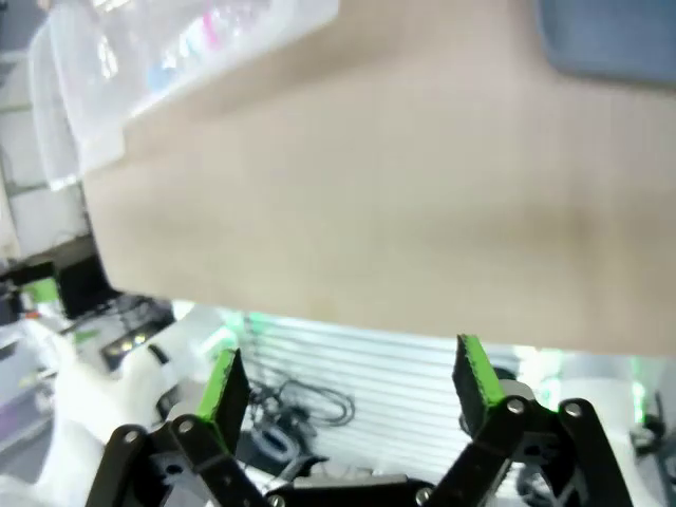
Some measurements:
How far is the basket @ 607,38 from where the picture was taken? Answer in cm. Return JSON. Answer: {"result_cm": 24.7}
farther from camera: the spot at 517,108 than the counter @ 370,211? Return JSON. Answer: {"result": false}
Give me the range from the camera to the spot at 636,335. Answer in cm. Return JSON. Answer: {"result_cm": 32.4}
